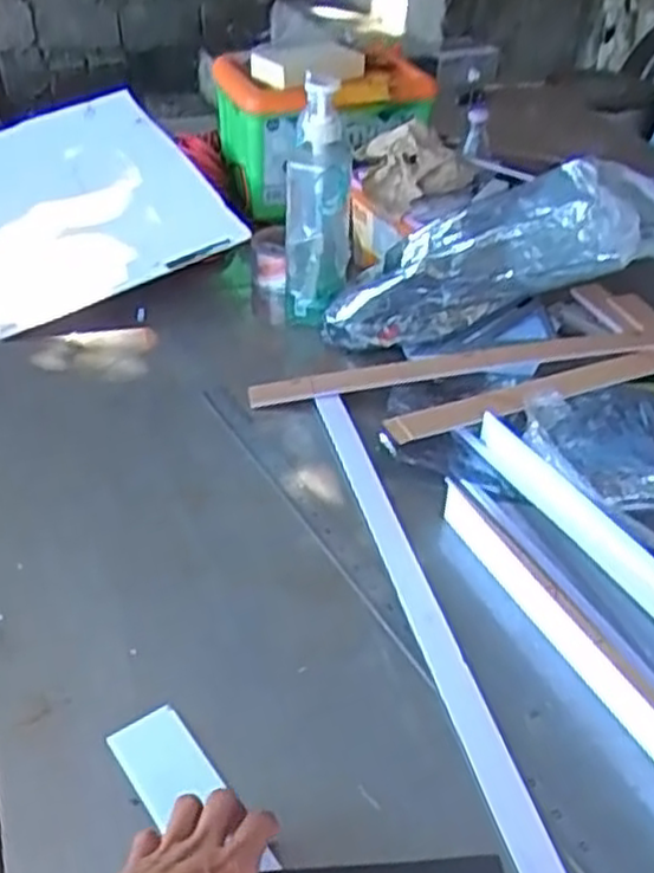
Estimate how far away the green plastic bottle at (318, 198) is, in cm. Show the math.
Opposite edges: (315, 73), (315, 324)
True size ≈ 28.3 cm
Size in the image = 324 - 73 = 251 px
Focal length ≈ 870 px
Depth = focal length * true size / size in the image = 870 * 28.3 / 251 = 98.1 cm
